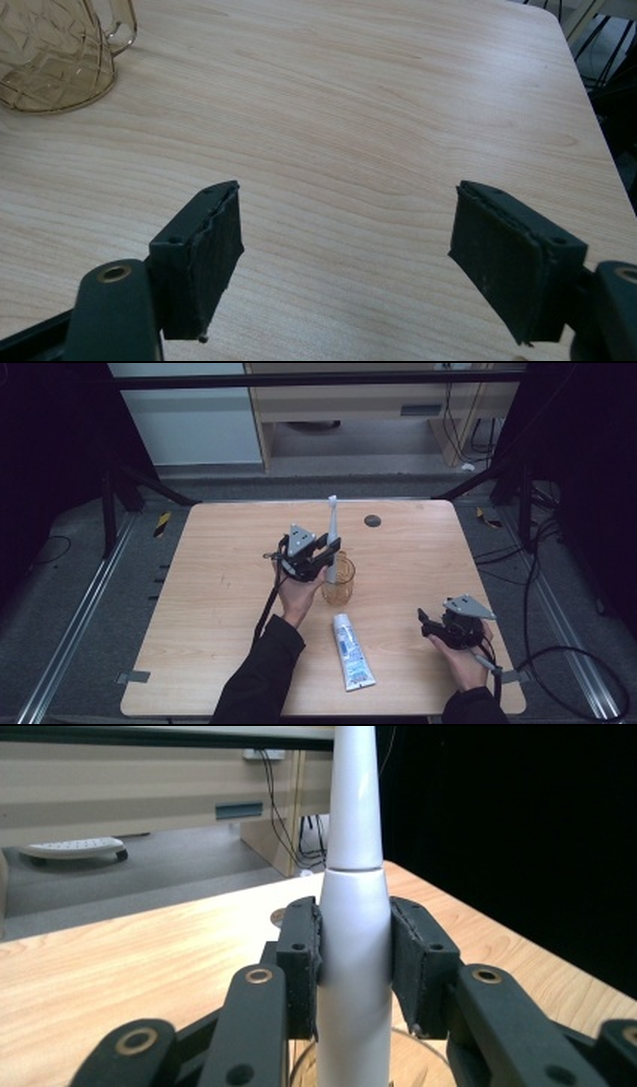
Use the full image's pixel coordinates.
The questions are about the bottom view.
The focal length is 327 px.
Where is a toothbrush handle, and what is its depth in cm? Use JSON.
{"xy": [355, 952], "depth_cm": 9.3}
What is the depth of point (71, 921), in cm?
118.0
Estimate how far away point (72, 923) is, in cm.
117.1
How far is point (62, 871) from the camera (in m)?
1.45
